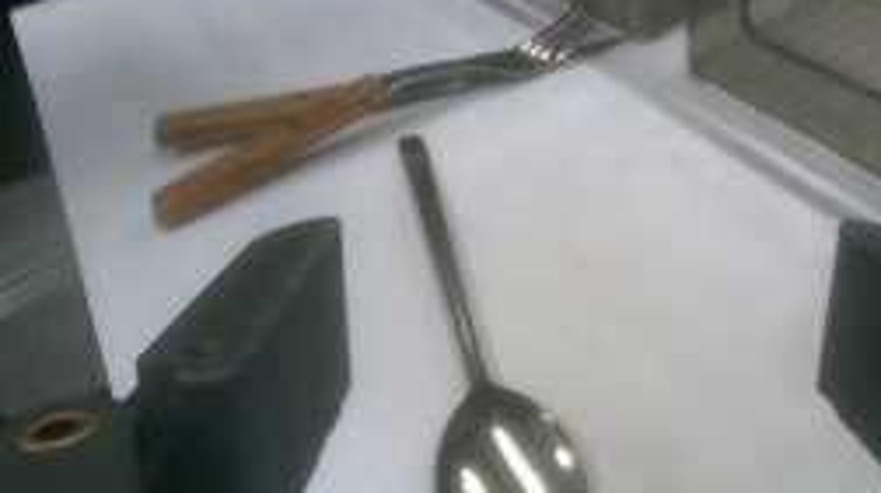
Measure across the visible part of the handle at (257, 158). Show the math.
Physical size: about 9.7 cm
Opposite edges: (159, 211), (387, 89)
Apparent size = sqrt((387 - 159)^2 + (211 - 89)^2) = 259 px
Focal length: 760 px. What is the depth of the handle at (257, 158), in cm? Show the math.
Distance = focal length * physical size / apparent size = 760 * 9.7 / 259 = 28.5 cm
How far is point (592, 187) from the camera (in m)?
0.273
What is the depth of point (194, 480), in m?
0.067
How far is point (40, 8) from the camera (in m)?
0.446
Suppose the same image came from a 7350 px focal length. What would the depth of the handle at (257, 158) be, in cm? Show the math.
Distance = focal length * physical size / apparent size = 7350 * 9.7 / 259 = 275.3 cm
